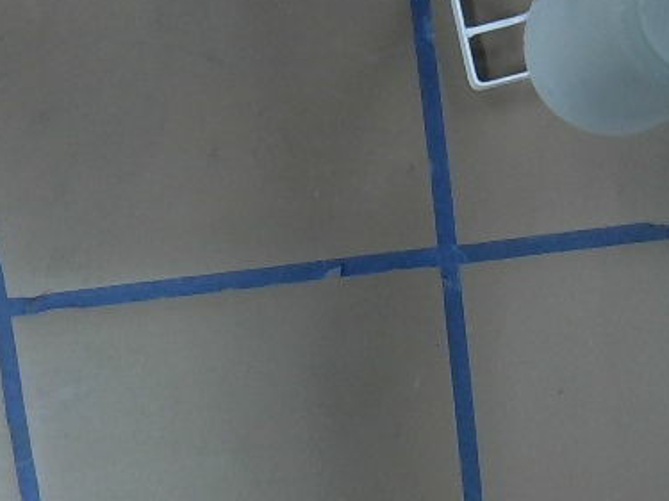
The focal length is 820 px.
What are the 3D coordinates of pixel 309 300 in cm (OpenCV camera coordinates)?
(-1.3, 2.6, 43.0)

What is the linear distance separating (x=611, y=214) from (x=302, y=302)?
164 mm

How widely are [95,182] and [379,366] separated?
0.176m

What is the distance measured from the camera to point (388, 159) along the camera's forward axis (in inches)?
16.74

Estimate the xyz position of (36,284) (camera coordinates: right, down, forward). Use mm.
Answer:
(-157, 18, 430)

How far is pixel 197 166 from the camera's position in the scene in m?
0.426

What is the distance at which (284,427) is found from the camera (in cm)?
43.4

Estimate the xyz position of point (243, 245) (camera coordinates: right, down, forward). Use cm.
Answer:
(-4.7, -0.3, 42.8)

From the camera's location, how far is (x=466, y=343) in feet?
1.412

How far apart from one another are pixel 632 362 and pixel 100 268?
0.925ft

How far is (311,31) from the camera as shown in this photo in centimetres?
42.2

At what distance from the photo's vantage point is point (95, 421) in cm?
43.4

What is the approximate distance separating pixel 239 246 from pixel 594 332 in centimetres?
19.0

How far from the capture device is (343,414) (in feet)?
1.421

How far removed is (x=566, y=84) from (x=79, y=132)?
0.799 feet

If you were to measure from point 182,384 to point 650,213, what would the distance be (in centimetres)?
25.7

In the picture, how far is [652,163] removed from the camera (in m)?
0.424

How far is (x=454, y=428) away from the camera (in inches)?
17.04
